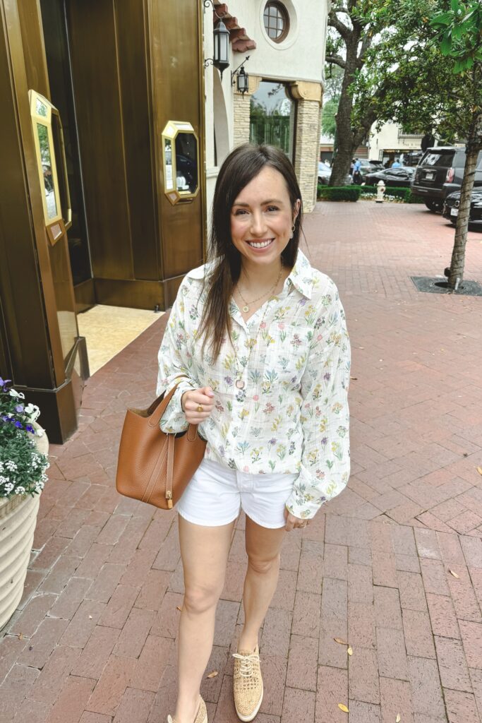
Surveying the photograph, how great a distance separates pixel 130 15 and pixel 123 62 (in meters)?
0.49

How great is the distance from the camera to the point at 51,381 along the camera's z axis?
3756 millimetres

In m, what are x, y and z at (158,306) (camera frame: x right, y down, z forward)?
(-1.16, -0.77, 7.31)

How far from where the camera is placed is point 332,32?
953 inches

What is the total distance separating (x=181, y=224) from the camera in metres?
7.34

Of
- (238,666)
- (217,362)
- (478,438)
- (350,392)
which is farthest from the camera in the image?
(350,392)

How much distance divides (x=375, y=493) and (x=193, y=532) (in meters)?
2.04

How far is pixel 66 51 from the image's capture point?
21.1ft

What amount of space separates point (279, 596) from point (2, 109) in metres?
3.18

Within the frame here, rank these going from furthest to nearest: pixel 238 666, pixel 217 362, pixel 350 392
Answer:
pixel 350 392 > pixel 238 666 > pixel 217 362

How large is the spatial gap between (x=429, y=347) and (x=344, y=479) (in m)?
4.82

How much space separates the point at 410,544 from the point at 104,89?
245 inches

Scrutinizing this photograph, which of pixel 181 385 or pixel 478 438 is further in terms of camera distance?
pixel 478 438

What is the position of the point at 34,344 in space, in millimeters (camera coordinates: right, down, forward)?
(-1448, -121, 3654)

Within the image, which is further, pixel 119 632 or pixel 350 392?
pixel 350 392

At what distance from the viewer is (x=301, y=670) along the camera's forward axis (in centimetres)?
228

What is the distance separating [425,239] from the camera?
1376 cm

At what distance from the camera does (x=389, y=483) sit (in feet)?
11.8

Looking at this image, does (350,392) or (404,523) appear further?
(350,392)

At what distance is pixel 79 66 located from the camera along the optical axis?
21.2 ft

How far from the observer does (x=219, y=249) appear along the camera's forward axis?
1.76 metres

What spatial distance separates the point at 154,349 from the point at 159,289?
1545mm

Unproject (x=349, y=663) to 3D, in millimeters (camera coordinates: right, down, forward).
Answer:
(482, 1339, 2316)
